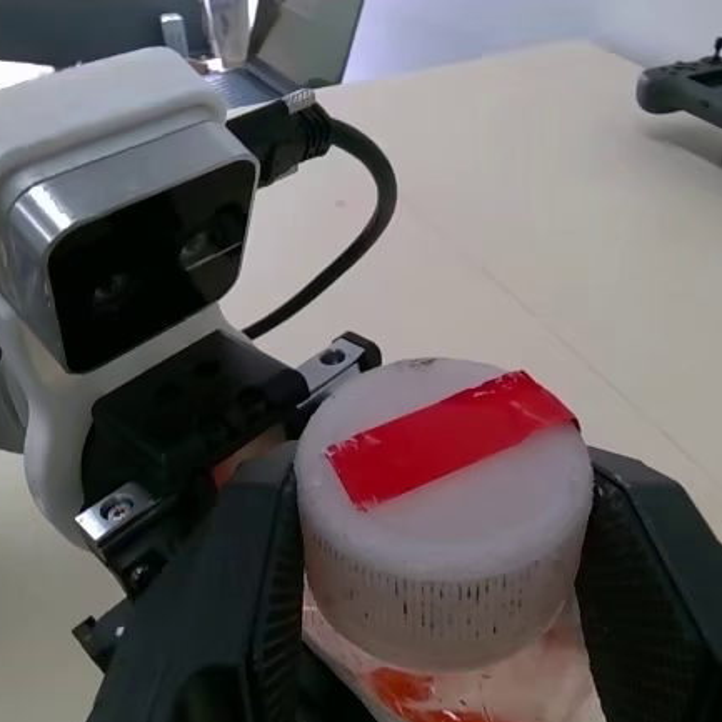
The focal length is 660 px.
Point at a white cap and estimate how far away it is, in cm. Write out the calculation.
Position in the image: (447, 576)
Opposite edges: (304, 527), (591, 501)
Span in the image = √((591 − 304)² + (527 − 501)²) = 288 px
Real span ≈ 3.5 cm
Depth = focal length × real span ÷ span in the image = 660 × 3.5 ÷ 288 = 8.0 cm
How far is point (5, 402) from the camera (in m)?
0.196
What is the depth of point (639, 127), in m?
0.627
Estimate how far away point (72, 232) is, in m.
0.100
